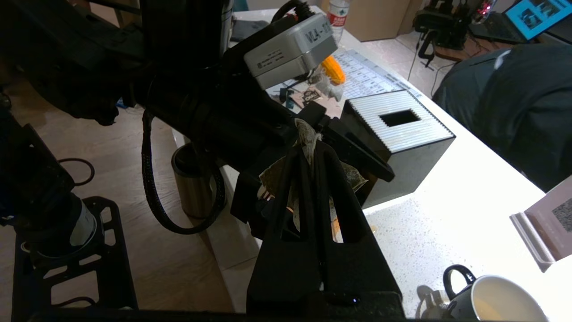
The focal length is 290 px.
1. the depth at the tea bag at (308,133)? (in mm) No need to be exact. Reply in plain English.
The depth is 124 mm.
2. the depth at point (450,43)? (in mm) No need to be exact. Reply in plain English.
The depth is 1019 mm.
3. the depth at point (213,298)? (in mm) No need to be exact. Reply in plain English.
The depth is 1172 mm.
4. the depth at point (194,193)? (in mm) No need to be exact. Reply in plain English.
The depth is 1247 mm.
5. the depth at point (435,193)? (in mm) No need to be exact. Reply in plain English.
The depth is 567 mm.
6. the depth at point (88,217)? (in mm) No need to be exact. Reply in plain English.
The depth is 471 mm.
